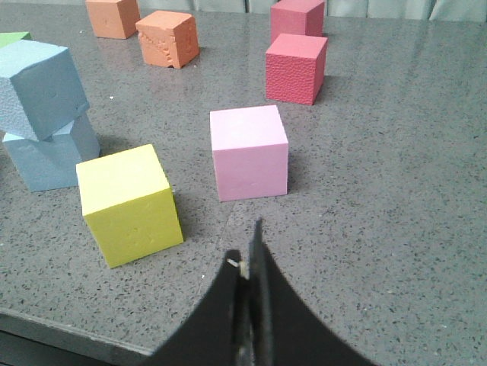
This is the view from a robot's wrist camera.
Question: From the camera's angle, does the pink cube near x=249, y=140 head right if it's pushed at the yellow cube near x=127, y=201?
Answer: no

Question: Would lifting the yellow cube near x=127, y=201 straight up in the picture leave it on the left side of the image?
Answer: yes

